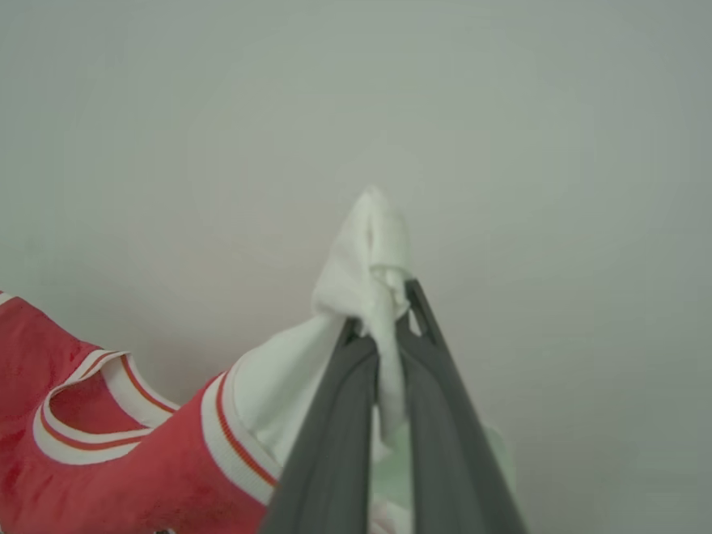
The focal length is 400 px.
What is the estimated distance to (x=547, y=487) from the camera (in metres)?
0.313

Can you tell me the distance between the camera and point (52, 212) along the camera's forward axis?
0.346 meters

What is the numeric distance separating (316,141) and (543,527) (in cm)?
37.3

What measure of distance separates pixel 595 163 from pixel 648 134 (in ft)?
0.101

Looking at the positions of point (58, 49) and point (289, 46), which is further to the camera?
point (58, 49)

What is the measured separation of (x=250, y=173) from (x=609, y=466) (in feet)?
1.149

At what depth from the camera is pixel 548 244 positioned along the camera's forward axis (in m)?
0.242

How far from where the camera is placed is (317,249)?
0.289 meters

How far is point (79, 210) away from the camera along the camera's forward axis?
0.337 meters

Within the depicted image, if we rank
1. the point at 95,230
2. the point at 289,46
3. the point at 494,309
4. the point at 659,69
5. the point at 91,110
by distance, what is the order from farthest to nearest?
the point at 95,230 > the point at 91,110 > the point at 494,309 > the point at 289,46 > the point at 659,69

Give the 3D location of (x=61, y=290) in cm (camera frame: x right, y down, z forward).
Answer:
(-27.4, 2.2, 37.9)

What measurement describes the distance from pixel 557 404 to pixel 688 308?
11.1 centimetres

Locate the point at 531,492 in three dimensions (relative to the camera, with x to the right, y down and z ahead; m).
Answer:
(0.147, 0.190, 0.319)

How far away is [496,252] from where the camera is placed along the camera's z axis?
0.829 feet

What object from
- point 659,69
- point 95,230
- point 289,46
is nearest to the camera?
point 659,69

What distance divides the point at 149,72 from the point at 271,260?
154 millimetres

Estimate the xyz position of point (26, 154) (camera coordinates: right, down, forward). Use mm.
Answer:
(-270, -93, 331)

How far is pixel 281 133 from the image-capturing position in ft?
0.862

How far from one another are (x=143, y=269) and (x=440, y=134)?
0.868 feet

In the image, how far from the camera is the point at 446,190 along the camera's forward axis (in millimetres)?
247

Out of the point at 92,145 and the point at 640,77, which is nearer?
the point at 640,77

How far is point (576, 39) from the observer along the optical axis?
0.208 m

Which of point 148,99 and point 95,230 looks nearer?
point 148,99
